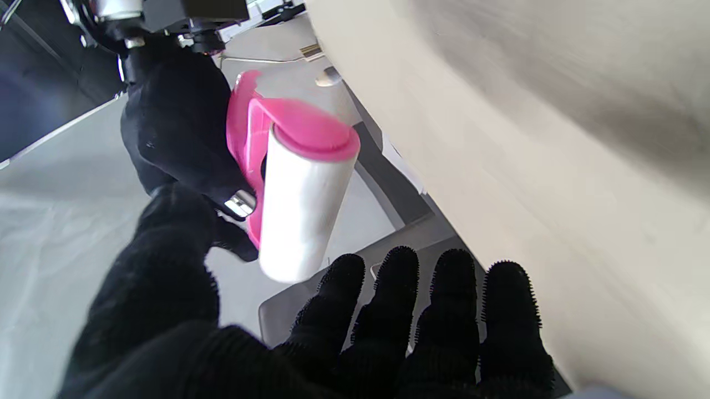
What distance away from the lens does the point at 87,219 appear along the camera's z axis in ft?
2.484

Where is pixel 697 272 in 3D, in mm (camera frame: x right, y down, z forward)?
(174, 32, 146)

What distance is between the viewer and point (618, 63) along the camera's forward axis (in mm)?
138

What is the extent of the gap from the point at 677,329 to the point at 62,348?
0.819 meters

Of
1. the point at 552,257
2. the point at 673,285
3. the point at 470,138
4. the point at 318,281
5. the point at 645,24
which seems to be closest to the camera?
the point at 645,24

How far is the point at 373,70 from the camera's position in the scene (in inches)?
19.42

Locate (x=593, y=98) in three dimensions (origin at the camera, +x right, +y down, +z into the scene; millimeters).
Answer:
(129, -57, 157)

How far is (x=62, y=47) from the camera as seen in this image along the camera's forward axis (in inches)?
151.32

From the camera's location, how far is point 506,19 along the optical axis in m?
0.188

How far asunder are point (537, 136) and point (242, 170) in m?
0.205

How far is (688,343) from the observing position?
0.551 ft

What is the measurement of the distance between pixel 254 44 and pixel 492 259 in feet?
2.933

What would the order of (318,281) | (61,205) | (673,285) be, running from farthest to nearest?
(61,205), (318,281), (673,285)

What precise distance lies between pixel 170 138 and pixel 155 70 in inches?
1.66

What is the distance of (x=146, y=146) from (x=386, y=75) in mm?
360

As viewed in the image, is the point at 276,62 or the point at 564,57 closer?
the point at 564,57

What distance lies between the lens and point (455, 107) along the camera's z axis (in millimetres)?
298

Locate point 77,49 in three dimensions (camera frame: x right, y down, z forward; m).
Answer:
(-3.726, -2.191, 4.115)

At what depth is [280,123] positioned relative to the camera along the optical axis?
148 millimetres

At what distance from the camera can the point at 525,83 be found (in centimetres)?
19.7

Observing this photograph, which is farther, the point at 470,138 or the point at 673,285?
the point at 470,138

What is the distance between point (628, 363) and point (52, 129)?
4.707m

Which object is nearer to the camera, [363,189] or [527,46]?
[527,46]
